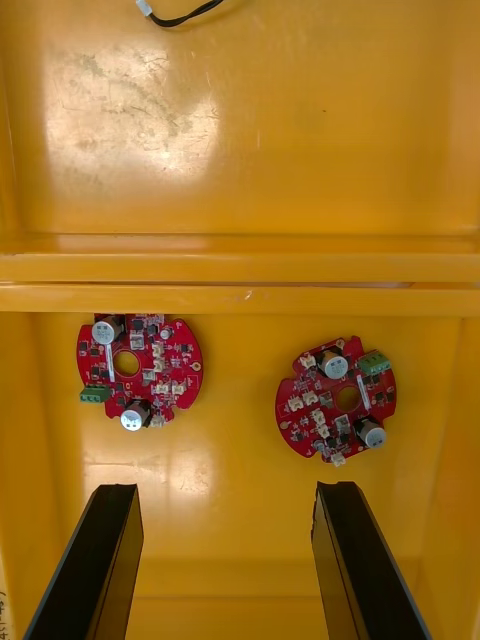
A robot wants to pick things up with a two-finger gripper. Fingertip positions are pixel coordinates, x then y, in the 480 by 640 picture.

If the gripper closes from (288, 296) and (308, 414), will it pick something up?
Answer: No

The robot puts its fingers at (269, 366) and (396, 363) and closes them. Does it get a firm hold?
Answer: Yes

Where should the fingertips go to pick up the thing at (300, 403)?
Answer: [[265, 388], [390, 353]]

